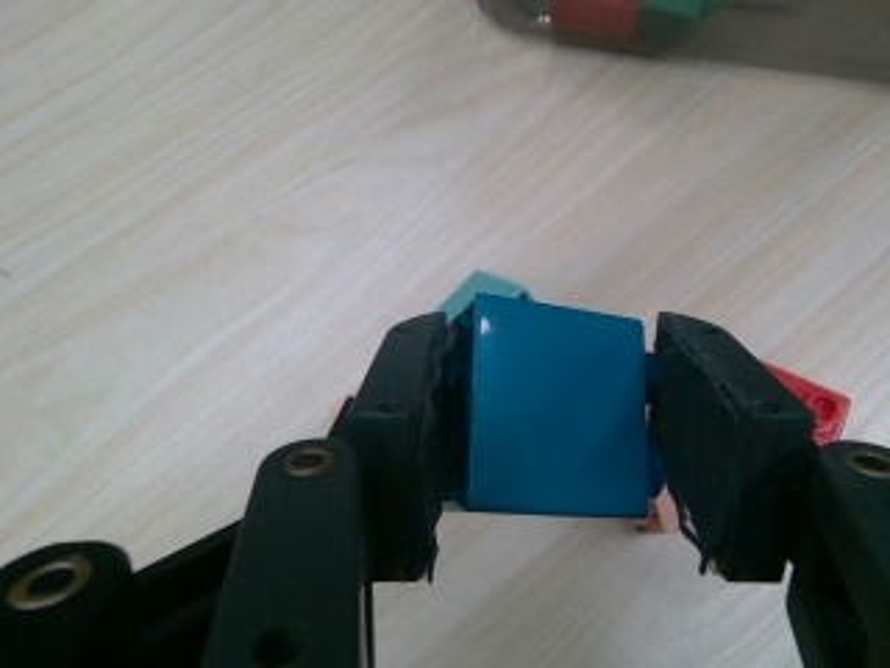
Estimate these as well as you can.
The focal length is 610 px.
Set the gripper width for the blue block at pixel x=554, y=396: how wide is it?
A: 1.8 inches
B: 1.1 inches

B

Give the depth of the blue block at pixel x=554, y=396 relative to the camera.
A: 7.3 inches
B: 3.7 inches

B

